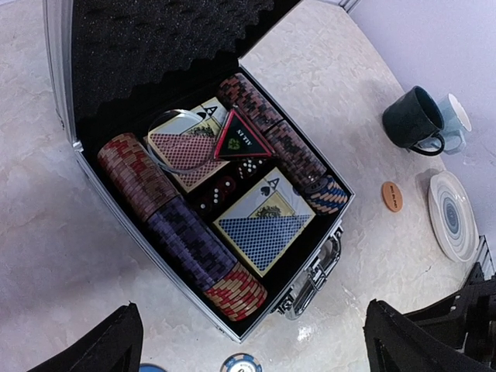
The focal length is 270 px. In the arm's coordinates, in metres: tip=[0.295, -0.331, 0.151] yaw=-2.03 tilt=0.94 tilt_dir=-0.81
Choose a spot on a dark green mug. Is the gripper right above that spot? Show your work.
Dark green mug: at (412, 120)
Spot straight below the gripper: (182, 307)
Gap right in the picture ≈ 0.330 m
Gap up in the picture ≈ 0.253 m
Picture right, in the arm's axes = (cos(yaw), sin(yaw)) = (cos(-2.03), sin(-2.03)) = (-0.443, -0.896)
Picture up, in the arm's axes = (-sin(yaw), cos(yaw)) = (0.896, -0.443)
Move = gap right × picture right + gap up × picture up = 0.330 × (-0.443, -0.896) + 0.253 × (0.896, -0.443) = (0.080, -0.408) m
New position = tip + move = (0.295, -0.331) + (0.080, -0.408) = (0.375, -0.739) m
Length of the move = √(0.080² + (-0.408)²) = 0.416 m
Lined up (within 0.02 m)? 0.416 ≥ 0.02, so no
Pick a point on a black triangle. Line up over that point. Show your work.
Black triangle: at (240, 139)
Spot straight below the gripper: (182, 307)
Gap right in the picture ≈ 0.041 m
Gap up in the picture ≈ 0.154 m
Picture right, in the arm's axes = (cos(yaw), sin(yaw)) = (cos(-2.03), sin(-2.03)) = (-0.443, -0.896)
Picture up, in the arm's axes = (-sin(yaw), cos(yaw)) = (0.896, -0.443)
Move = gap right × picture right + gap up × picture up = 0.041 × (-0.443, -0.896) + 0.154 × (0.896, -0.443) = (0.120, -0.105) m
New position = tip + move = (0.295, -0.331) + (0.120, -0.105) = (0.415, -0.436) m
Length of the move = √(0.120² + (-0.105)²) = 0.159 m
Lined up before the move (within 0.02 m)? 0.159 ≥ 0.02, so no
